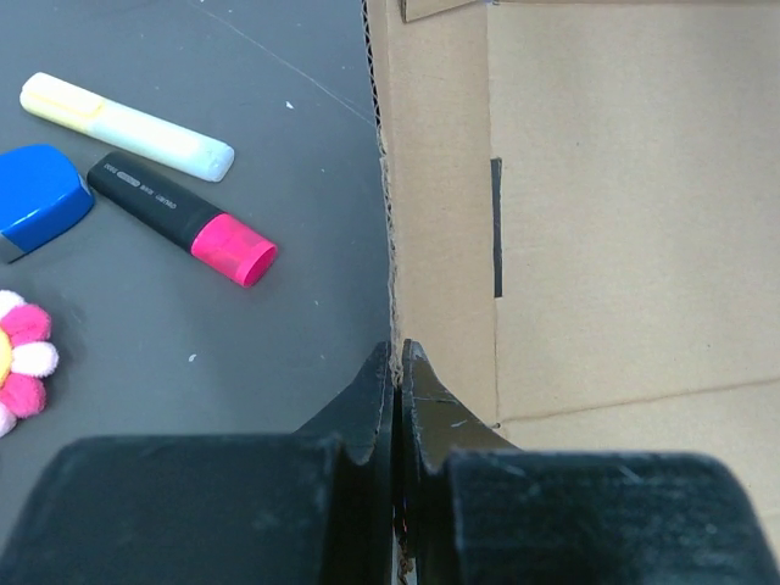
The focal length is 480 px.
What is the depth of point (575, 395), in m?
0.209
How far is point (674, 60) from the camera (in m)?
0.202
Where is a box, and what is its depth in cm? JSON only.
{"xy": [580, 152], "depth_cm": 20.1}
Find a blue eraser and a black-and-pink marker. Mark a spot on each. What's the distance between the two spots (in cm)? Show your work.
Blue eraser: pixel (44, 195), depth ≈ 22.4 cm
Black-and-pink marker: pixel (172, 210), depth ≈ 23.3 cm
Difference in the image plane ≈ 5.8 cm
Depth difference = 23.3 - 22.4 = 0.9 cm
Straight-line distance = √(difference in the image plane² + depth difference²) = √(5.8² + 0.9²) = 5.9 cm
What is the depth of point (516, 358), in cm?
20.6
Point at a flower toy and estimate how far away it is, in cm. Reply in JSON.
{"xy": [28, 356], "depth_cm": 19.8}
